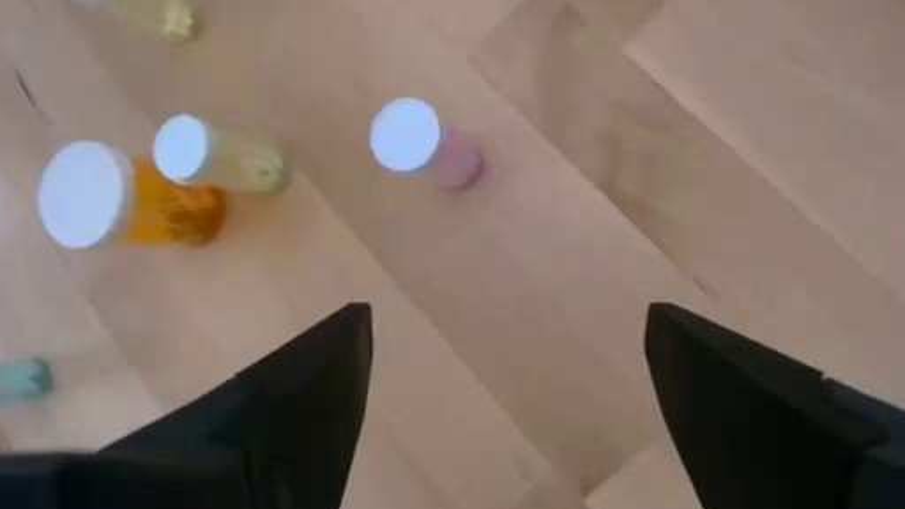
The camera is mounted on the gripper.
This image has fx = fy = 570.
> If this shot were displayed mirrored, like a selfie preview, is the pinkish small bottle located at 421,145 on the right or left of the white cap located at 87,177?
Left.
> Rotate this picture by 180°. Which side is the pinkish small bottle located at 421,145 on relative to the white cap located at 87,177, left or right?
Left.
